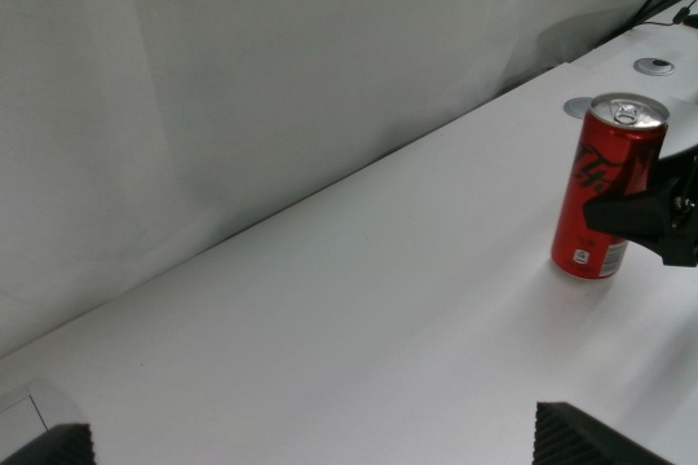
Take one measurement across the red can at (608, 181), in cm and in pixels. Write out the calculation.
Physical size ~ 14.3 cm
Edges: (581, 277), (633, 94)
Size in the image = sqrt((633 - 581)**2 + (277 - 94)**2) = 190 px
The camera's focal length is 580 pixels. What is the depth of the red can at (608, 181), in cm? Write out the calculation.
Depth = focal length * physical size / size in the image = 580 * 14.3 / 190 = 43.7 cm
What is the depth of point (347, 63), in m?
0.538
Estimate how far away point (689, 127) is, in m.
0.680
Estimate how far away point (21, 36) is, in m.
0.339
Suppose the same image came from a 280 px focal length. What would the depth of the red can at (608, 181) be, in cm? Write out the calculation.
Depth = focal length * physical size / size in the image = 280 * 14.3 / 190 = 21.1 cm
